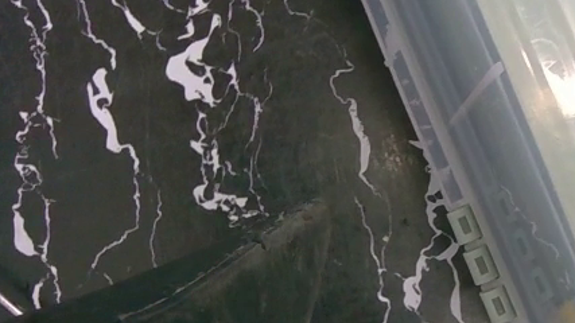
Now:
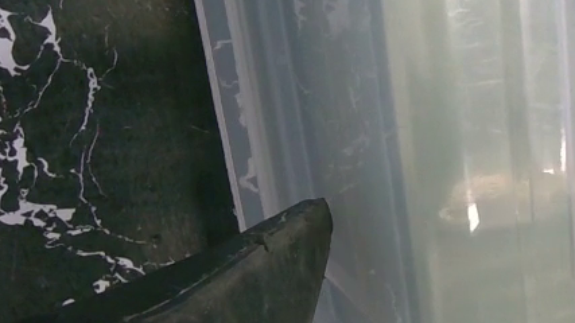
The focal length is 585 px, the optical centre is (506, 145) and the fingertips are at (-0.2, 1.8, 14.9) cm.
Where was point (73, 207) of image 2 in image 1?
[246, 197]
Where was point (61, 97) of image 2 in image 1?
[238, 119]
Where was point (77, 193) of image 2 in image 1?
[248, 186]
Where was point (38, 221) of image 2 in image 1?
[224, 207]
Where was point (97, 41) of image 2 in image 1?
[260, 79]
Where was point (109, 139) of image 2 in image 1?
[268, 146]
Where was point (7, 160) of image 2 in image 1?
[207, 164]
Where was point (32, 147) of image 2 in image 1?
[222, 154]
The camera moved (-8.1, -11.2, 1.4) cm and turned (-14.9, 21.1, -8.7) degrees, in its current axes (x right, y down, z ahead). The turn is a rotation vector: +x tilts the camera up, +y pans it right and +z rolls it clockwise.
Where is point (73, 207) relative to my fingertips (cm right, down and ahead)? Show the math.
Match in image 1: (246, 197)
Lens distortion: small
Without the rotation = (246, 197) rotated by (14.9, -21.1, 8.7) degrees = (-85, -39)
Disparity in y = -39 - 207 = -246 px
Pixels from centre = -39 - 145 = -184 px
Depth = (focal length * move down - pixels from centre * move ahead) / disparity = (585 * (-11.2) - (-184) * 1.4) / (-246) = (-6552 - (-257.6)) / (-246) = -6294.4 / (-246) = 25.6 cm
Right of the camera ~ -19.3 cm
Down from the camera ~ 2.8 cm
Offset = (right, down, depth) - fingertips = (-19.3, 2.8, 25.6) - (-0.2, 1.8, 14.9) = (-19.1, 1.0, 10.7) cm
Between the fingers? no
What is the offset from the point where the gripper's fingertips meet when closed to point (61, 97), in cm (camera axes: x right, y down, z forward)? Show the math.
Match in image 1: (238, 119)
Lens distortion: small
Without the rotation = (238, 119) rotated by (14.9, -21.1, 8.7) degrees = (-103, -153)
Disparity in y = -153 - 97 = -250 px
Pixels from centre = -153 - 145 = -298 px
Depth = (focal length * move down - pixels from centre * move ahead) / disparity = (585 * (-11.2) - (-298) * 1.4) / (-250) = (-6552 - (-417.2)) / (-250) = -6134.8 / (-250) = 24.5 cm
Right of the camera ~ -19.0 cm
Down from the camera ~ -2.0 cm
Offset = (right, down, depth) - fingertips = (-19.0, -2.0, 24.5) - (-0.2, 1.8, 14.9) = (-18.8, -3.8, 9.6) cm
Between the fingers? no
